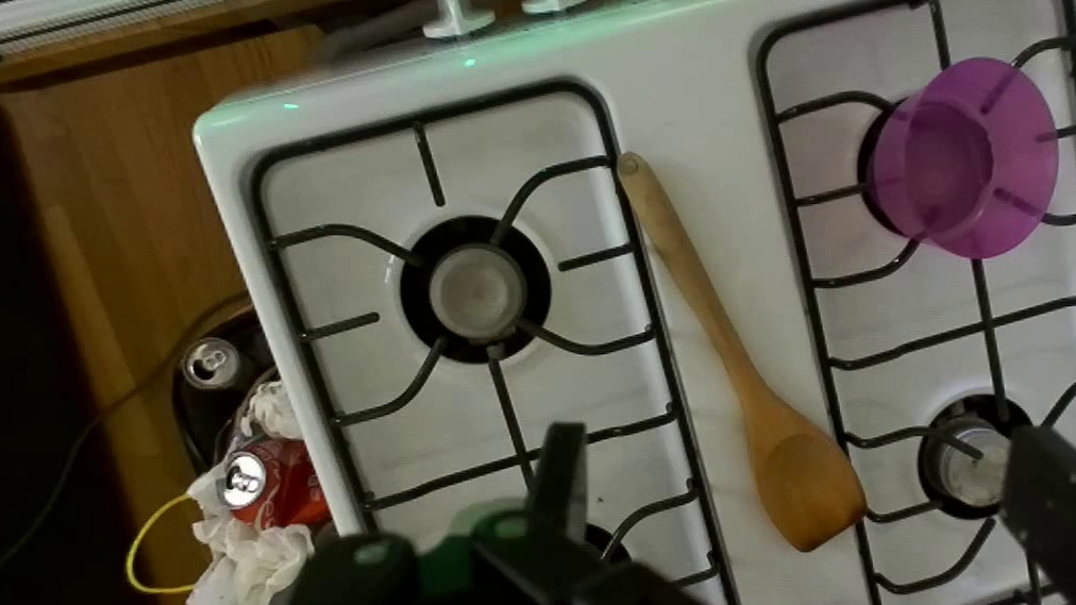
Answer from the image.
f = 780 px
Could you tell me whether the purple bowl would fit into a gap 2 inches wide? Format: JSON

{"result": false}

